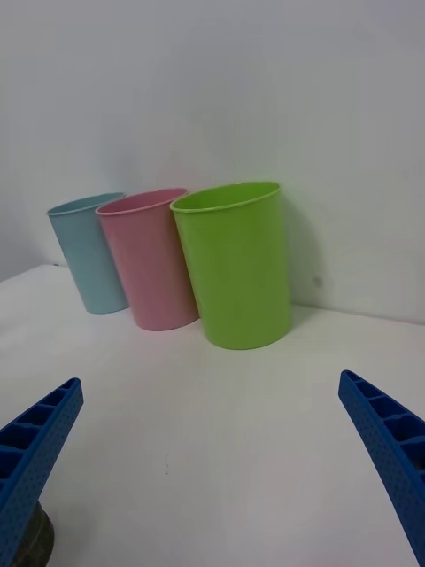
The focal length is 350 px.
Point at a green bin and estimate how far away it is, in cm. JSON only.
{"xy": [235, 252], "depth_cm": 46.3}
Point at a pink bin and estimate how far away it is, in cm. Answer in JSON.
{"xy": [143, 241], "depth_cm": 55.2}
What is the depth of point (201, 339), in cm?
57.9
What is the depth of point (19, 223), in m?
1.17
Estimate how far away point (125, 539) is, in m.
0.31
